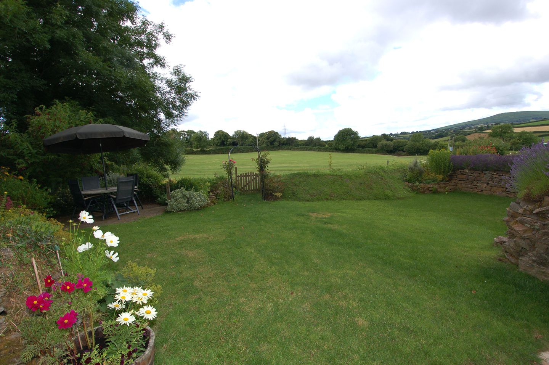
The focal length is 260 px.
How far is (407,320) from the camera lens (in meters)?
2.60

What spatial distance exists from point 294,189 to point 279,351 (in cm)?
845

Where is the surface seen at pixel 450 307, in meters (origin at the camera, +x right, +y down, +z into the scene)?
(1.94, 1.38, 2.84)

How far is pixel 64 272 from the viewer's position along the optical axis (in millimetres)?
2650

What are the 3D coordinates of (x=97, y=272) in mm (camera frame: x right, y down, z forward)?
(-1368, 693, 1995)

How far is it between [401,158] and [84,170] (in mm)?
30495

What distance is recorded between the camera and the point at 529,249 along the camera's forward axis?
135 inches

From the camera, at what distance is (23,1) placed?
22.1 ft

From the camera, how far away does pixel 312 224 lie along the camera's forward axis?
6195 millimetres

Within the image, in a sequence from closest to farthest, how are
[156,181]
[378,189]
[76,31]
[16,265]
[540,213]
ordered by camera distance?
[16,265] → [540,213] → [76,31] → [156,181] → [378,189]

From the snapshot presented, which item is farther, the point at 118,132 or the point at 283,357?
the point at 118,132

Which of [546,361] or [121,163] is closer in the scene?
[546,361]

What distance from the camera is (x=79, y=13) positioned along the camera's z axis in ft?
25.7

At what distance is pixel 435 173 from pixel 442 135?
3424cm

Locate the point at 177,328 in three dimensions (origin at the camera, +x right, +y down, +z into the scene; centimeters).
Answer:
(-93, 140, 246)

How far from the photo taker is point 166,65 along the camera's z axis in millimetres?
10805

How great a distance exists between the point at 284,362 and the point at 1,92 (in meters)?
9.24

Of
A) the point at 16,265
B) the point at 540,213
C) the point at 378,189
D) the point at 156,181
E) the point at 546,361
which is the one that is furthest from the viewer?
the point at 378,189

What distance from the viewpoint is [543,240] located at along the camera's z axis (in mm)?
3121

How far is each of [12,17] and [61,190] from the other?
4388mm

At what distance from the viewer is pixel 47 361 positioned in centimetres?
159

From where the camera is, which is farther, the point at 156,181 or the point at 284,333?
the point at 156,181

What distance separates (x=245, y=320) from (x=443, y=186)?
11.4 m
